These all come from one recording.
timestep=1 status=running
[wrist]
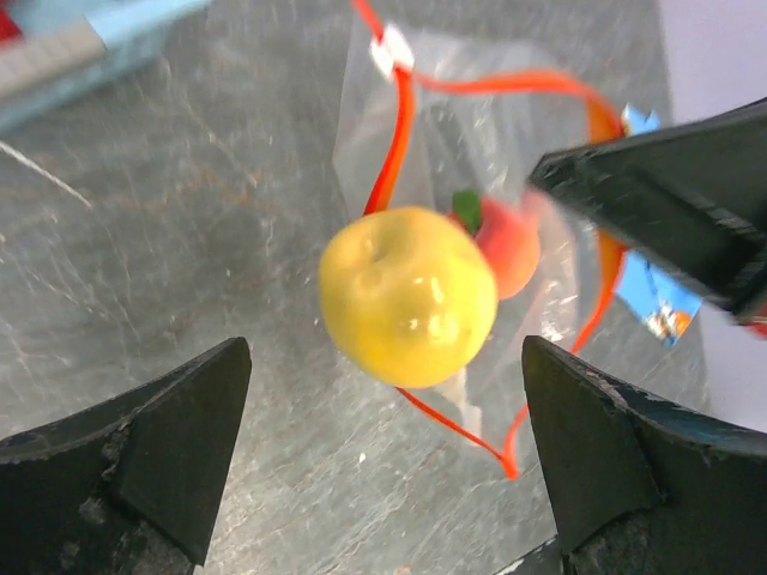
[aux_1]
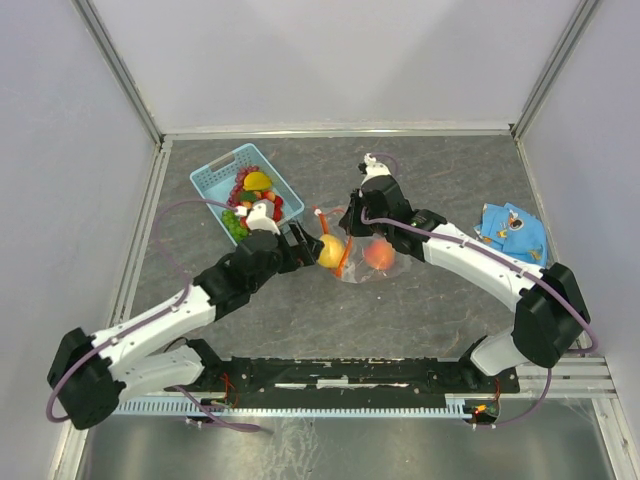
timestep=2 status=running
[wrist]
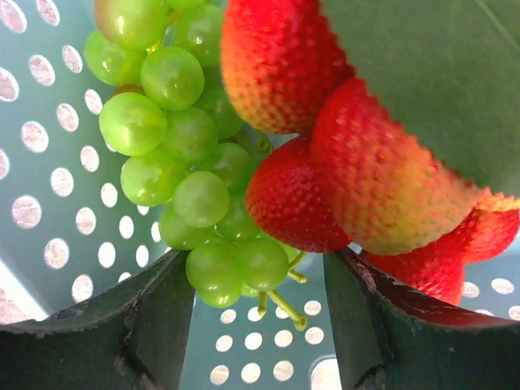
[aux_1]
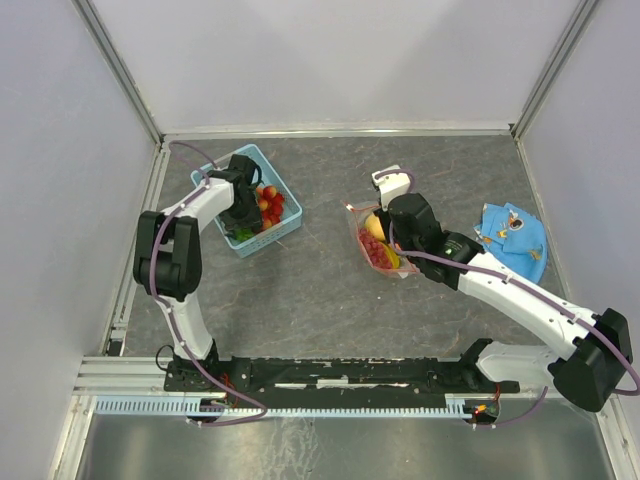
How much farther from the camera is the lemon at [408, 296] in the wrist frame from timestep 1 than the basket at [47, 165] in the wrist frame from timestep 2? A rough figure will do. 7 cm
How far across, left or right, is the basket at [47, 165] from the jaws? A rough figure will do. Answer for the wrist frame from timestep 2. left 6 cm
